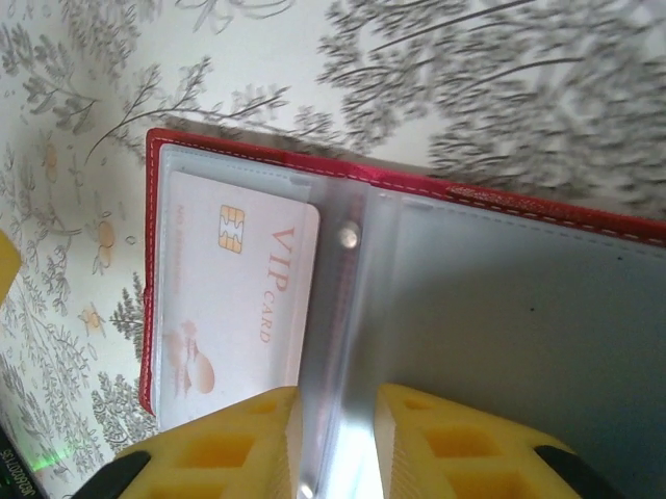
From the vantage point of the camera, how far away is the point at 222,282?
0.122 m

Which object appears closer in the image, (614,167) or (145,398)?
(614,167)

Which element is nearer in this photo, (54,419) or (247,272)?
(247,272)

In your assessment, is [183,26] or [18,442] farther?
[18,442]

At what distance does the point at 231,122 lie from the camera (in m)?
0.117

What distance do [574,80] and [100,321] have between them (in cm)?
19.4

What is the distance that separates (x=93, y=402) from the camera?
196mm

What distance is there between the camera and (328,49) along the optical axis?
3.75 inches

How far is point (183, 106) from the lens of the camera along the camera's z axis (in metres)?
0.128

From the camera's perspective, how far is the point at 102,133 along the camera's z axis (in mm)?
160

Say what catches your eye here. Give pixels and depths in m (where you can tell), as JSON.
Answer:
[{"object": "upright clear sleeve leaves", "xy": [350, 343]}, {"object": "pale pink VIP card", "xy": [234, 296], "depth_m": 0.120}]

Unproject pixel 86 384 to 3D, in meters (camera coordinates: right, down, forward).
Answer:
(-0.122, 0.066, 0.197)

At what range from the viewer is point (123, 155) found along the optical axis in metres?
0.152

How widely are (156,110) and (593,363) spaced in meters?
0.142

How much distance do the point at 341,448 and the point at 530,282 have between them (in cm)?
6.4

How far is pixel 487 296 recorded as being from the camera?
0.078 meters

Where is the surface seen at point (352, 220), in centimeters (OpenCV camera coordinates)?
(0.4, -0.7, 9.4)

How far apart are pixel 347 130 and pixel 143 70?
0.088 m
